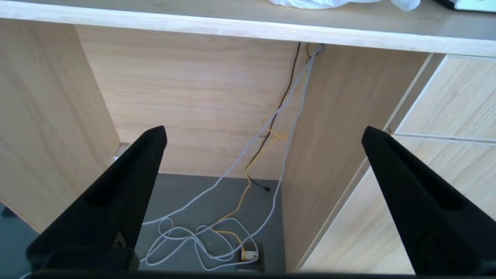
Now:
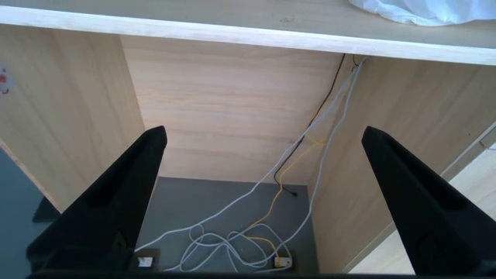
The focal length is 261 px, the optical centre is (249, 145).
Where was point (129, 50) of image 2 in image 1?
[87, 43]
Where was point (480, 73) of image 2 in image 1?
[389, 60]
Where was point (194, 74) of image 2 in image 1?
[153, 67]
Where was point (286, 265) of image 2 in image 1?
[252, 258]
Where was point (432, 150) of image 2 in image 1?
[357, 139]
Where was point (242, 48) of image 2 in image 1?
[198, 41]
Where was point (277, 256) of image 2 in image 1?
[242, 249]
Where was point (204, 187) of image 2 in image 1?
[177, 182]
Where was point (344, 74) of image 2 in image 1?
[300, 66]
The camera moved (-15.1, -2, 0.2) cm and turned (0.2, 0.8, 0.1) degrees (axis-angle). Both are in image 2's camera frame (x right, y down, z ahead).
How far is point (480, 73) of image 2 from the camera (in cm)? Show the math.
Match in image 1: (389, 60)
Lens distortion: small
With the camera's turn undone = (389, 60) rotated by (-0.2, -0.8, -0.1) degrees = (384, 61)
Parallax in x = 384 − 480 = -96 px
Pixels from centre = 384 − 249 = 135 px
Depth = (focal length × move right − pixels from centre × move ahead) ÷ parallax = (261 × (-15.1) − 135 × 0.2) ÷ (-96) = (-3941.1 − 27) ÷ (-96) = -3968.1 ÷ (-96) = 41.3 cm
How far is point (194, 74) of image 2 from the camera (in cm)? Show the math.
Match in image 1: (153, 67)
Lens distortion: small
With the camera's turn undone = (153, 67) rotated by (-0.2, -0.8, -0.1) degrees = (149, 68)
Parallax in x = 149 − 194 = -45 px
Pixels from centre = 149 − 249 = -100 px
Depth = (focal length × move right − pixels from centre × move ahead) ÷ parallax = (261 × (-15.1) − (-100) × 0.2) ÷ (-45) = (-3941.1 − (-20)) ÷ (-45) = -3921.1 ÷ (-45) = 87.1 cm
